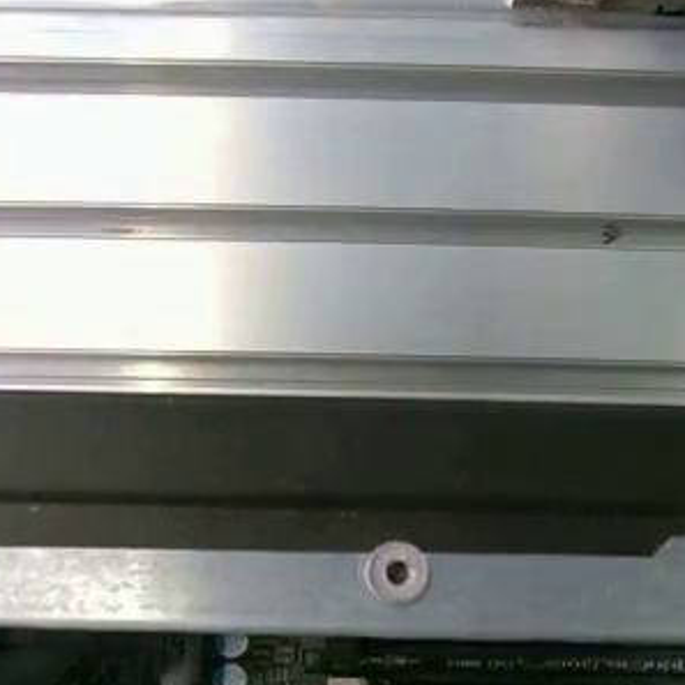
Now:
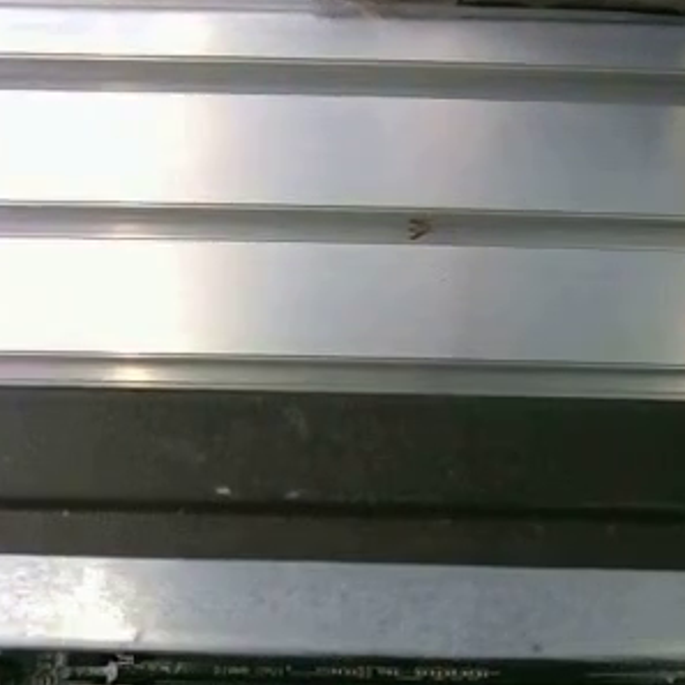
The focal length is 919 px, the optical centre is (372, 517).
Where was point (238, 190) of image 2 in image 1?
[442, 195]
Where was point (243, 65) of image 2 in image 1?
[446, 73]
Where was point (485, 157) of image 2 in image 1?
[681, 164]
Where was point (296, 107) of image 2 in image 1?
[498, 114]
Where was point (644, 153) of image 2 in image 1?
out of view
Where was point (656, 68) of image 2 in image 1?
out of view
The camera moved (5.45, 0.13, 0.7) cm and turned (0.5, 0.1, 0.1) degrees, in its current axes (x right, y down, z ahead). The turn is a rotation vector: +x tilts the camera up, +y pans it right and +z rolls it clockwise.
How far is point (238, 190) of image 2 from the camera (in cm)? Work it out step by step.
Match in image 1: (442, 195)
Lens distortion: small
With the camera's turn undone = (442, 195) rotated by (-0.5, -0.1, -0.1) degrees = (440, 204)
Shift in x = 440 - 238 = 202 px
Pixels from centre = 440 - 372 = 68 px
Depth = (focal length × move right - pixels from centre × move ahead) / shift = (919 × 5.45 - 68 × 0.7) / 202 = (5008.55 - 47.6) / 202 = 4960.95 / 202 = 24.6 cm
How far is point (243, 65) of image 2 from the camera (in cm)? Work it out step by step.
Match in image 1: (446, 73)
Lens distortion: small
With the camera's turn undone = (446, 73) rotated by (-0.5, -0.1, -0.1) degrees = (443, 83)
Shift in x = 443 - 243 = 200 px
Pixels from centre = 443 - 372 = 71 px
Depth = (focal length × move right - pixels from centre × move ahead) / shift = (919 × 5.45 - 71 × 0.7) / 200 = (5008.55 - 49.7) / 200 = 4958.85 / 200 = 24.8 cm
